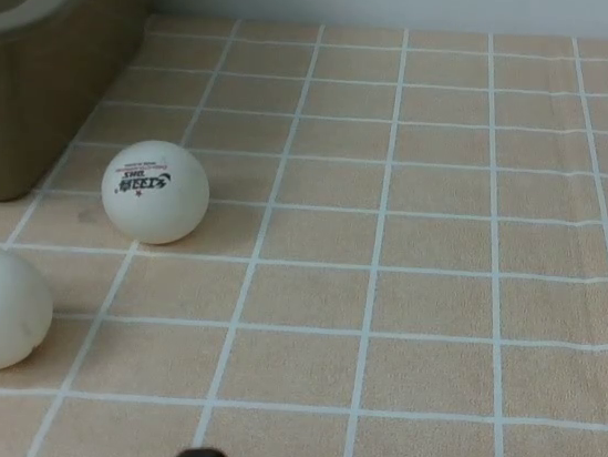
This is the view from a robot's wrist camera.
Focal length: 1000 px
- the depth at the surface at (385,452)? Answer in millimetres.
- 318 millimetres from the camera.
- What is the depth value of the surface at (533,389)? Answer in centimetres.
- Approximately 33.9 centimetres.
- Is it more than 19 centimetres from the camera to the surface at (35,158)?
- yes
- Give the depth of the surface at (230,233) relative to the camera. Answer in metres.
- 0.421 metres from the camera.
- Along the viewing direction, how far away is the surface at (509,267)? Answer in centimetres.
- The camera is 39.6 centimetres from the surface at (509,267).
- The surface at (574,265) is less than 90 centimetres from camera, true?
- yes
